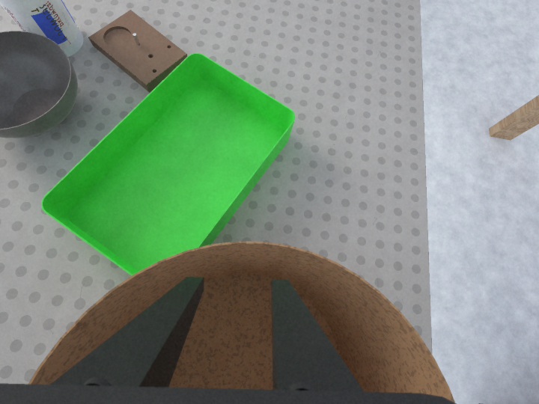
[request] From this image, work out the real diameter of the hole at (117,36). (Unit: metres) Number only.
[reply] 0.039
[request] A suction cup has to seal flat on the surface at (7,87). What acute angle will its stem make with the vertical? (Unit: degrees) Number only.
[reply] 38
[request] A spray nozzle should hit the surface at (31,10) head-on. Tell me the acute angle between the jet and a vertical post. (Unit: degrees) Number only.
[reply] 90
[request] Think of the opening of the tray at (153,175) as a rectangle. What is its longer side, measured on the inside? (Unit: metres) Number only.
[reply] 0.264
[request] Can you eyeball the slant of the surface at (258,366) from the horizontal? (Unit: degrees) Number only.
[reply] 0
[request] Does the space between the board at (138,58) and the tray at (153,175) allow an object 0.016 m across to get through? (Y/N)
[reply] Y
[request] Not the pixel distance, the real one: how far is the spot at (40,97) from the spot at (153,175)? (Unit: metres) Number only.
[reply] 0.193
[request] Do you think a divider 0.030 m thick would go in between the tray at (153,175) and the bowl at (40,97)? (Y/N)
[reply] Y
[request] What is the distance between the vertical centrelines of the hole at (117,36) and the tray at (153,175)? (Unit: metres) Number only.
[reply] 0.235
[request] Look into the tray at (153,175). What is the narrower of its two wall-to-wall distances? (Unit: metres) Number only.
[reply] 0.163
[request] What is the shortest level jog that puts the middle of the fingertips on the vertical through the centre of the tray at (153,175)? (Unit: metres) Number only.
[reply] 0.168
